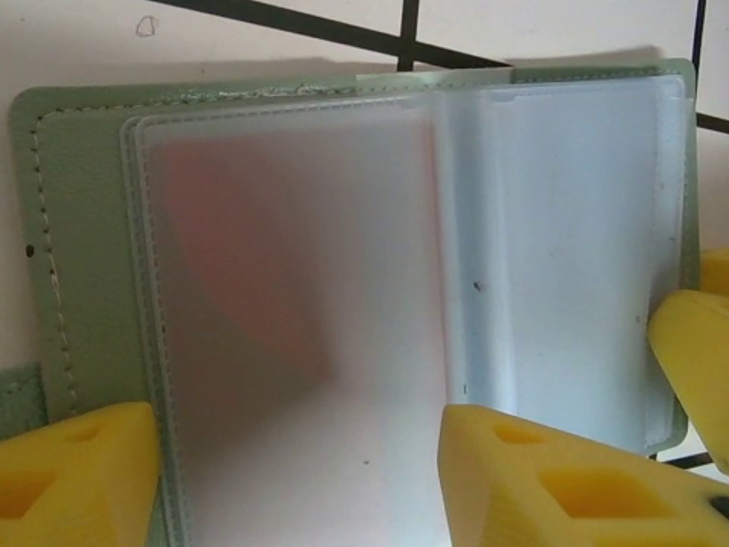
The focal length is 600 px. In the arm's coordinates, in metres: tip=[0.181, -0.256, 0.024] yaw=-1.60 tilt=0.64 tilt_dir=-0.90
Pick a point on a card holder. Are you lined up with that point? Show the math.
Card holder: at (358, 262)
Spot straight below the gripper: (268, 409)
Gap right in the picture ≈ 0.017 m
Gap up in the picture ≈ 0.024 m
Picture right, in the arm's axes = (cos(yaw), sin(yaw)) = (cos(-1.60), sin(-1.60)) = (-0.029, -1.000)
Picture up, in the arm's axes = (-sin(yaw), cos(yaw)) = (1.000, -0.029)
Move = gap right * picture right + gap up * picture up = 0.017 * (-0.029, -1.000) + 0.024 * (1.000, -0.029) = (0.024, -0.018) m
Goal = tip + move = (0.181, -0.256) + (0.024, -0.018) = (0.205, -0.274) m
Length of the move = sqrt(0.024^2 + (-0.018)^2) = 0.030 m
Lined up (within 0.02 m)? 0.030 >= 0.02, so no
